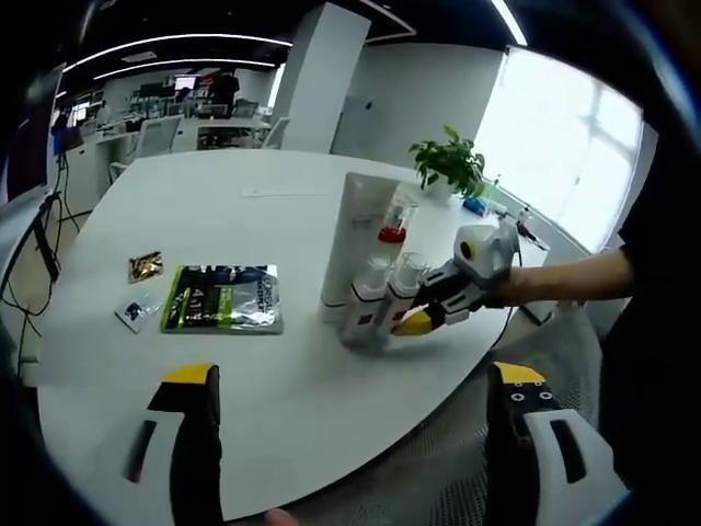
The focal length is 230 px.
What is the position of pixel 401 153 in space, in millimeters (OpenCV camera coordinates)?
(629, -1475, 2857)

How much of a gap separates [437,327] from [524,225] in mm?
1360

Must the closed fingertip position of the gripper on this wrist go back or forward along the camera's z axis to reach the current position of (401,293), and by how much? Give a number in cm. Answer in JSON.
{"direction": "forward", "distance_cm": 11.5}

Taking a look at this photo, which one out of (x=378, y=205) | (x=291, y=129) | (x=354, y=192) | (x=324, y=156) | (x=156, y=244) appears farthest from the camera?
(x=291, y=129)

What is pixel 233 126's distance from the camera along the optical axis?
184.3cm

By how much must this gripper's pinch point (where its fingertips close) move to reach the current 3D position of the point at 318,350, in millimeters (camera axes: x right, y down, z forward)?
(-40, 51, 132)

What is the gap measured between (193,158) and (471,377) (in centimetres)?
109.9

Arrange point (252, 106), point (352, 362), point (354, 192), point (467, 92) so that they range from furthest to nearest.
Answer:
1. point (252, 106)
2. point (467, 92)
3. point (352, 362)
4. point (354, 192)

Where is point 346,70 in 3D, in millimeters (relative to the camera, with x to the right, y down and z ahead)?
(-111, -2567, 2310)

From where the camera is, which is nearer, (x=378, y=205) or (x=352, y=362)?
(x=378, y=205)

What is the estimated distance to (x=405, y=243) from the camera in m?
0.544

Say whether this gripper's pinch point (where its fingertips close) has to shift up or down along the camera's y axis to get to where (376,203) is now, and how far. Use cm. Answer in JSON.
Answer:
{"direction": "up", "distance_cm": 10.7}

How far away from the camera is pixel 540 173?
1.639 metres

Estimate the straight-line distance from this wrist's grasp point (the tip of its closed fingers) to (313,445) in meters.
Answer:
0.130

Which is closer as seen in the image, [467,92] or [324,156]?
[324,156]

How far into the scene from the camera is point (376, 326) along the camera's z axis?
27.4 cm

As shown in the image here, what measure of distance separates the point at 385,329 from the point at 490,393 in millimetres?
190

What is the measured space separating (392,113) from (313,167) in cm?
265.2

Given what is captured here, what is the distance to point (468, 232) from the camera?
26.3 centimetres

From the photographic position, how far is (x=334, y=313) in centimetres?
28.2

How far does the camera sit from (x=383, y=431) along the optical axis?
0.191 metres

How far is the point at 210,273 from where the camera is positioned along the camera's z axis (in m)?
0.292

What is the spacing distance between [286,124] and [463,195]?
1.618 meters

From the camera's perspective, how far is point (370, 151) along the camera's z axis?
3.236 m

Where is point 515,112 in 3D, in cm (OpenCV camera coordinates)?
(171.1, -160.5, 162.7)

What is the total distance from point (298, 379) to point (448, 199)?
1.179m

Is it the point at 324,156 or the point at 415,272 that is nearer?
the point at 415,272
